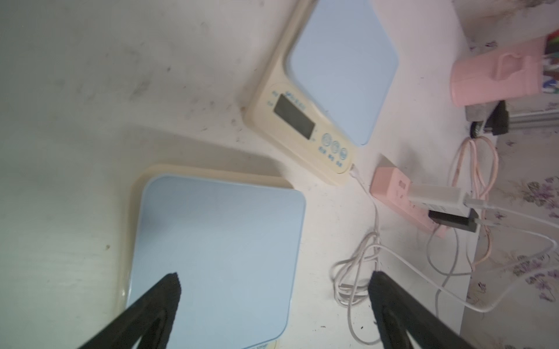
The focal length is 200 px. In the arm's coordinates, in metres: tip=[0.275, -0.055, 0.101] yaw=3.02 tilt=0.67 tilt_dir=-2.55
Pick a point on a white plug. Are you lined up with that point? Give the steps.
White plug: at (435, 198)
Spot straight below the gripper: (235, 241)
Error right in the image ~ 0.264 m
Error up in the image ~ 0.008 m
Image right, in the arm's axes = (cos(yaw), sin(yaw)) = (cos(3.02), sin(3.02)) = (-0.993, 0.121)
Image up, in the arm's axes = (-sin(yaw), cos(yaw)) = (-0.121, -0.993)
Move = error right * image right + error up * image up = 0.264 * (-0.993, 0.121) + 0.008 * (-0.121, -0.993) = (-0.263, 0.024) m
Goal = tip + move = (0.275, -0.055) + (-0.263, 0.024) = (0.012, -0.031) m
Length of the move = sqrt((-0.263)**2 + 0.024**2) = 0.264 m
Lined up (within 0.02 m)? 0.264 >= 0.02, so no
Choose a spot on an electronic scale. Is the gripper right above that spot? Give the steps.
Electronic scale: at (317, 101)
Spot straight below the gripper: (235, 241)
Error right in the image ~ 0.081 m
Error up in the image ~ 0.107 m
Image right, in the arm's axes = (cos(yaw), sin(yaw)) = (cos(3.02), sin(3.02)) = (-0.993, 0.121)
Image up, in the arm's axes = (-sin(yaw), cos(yaw)) = (-0.121, -0.993)
Move = error right * image right + error up * image up = 0.081 * (-0.993, 0.121) + 0.107 * (-0.121, -0.993) = (-0.093, -0.096) m
Goal = tip + move = (0.275, -0.055) + (-0.093, -0.096) = (0.182, -0.151) m
Length of the move = sqrt((-0.093)**2 + (-0.096)**2) = 0.134 m
Lined up (within 0.02 m)? 0.134 >= 0.02, so no
